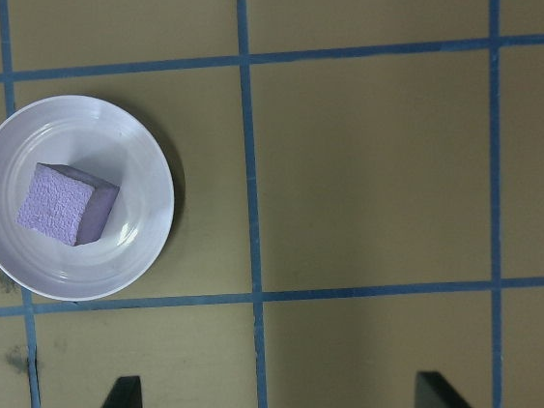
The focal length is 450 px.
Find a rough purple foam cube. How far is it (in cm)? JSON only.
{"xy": [67, 207], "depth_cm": 38.5}
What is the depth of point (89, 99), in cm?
42.4
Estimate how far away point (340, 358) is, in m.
0.455
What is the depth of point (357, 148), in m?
0.441
